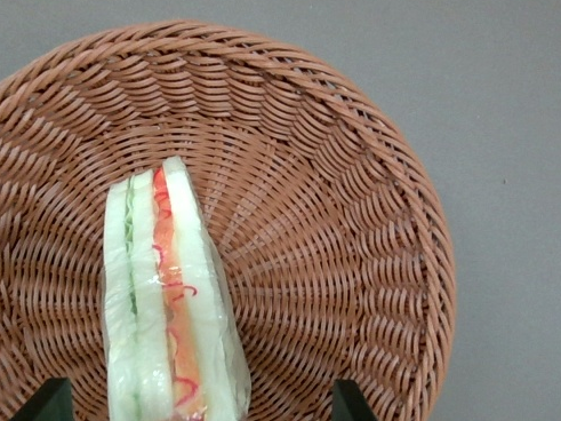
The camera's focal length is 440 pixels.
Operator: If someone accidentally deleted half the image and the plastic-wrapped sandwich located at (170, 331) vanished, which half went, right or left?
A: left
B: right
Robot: A: left
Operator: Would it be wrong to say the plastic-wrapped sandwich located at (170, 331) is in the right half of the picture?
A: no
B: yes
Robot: B: yes
